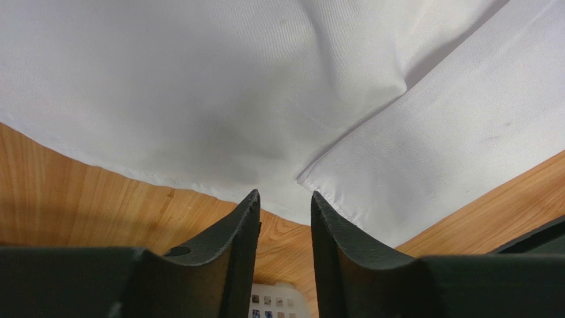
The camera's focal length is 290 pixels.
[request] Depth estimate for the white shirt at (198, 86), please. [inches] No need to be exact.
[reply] 5 in
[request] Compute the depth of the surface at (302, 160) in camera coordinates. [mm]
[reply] 165 mm
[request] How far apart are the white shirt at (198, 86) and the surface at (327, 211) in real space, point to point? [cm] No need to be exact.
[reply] 8 cm
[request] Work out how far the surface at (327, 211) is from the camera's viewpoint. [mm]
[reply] 111 mm
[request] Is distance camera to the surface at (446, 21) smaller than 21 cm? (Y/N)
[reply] Y
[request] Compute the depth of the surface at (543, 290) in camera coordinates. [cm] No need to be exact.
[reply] 3 cm
